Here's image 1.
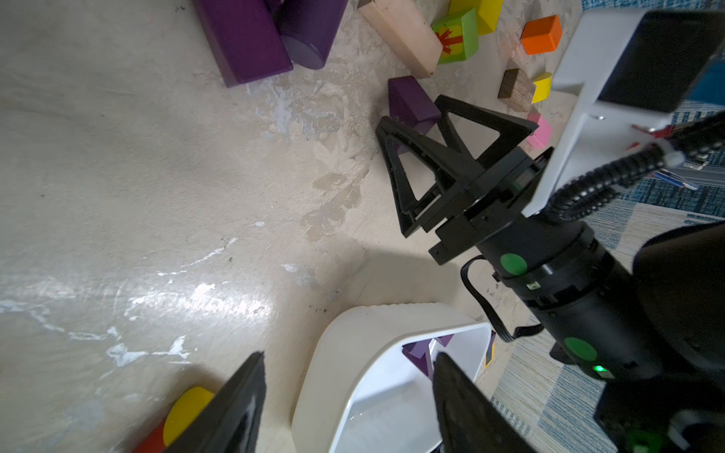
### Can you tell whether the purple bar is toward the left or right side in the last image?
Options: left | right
left

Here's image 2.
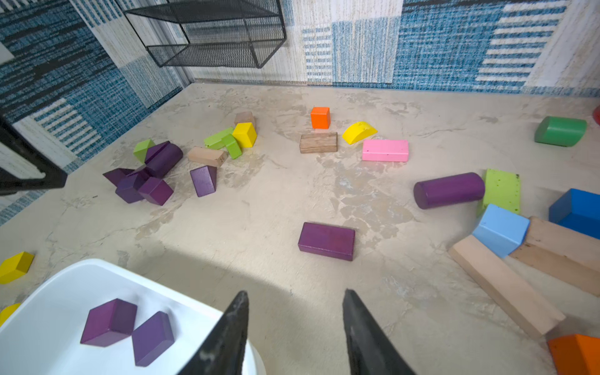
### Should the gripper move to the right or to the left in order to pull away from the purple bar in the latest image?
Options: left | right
right

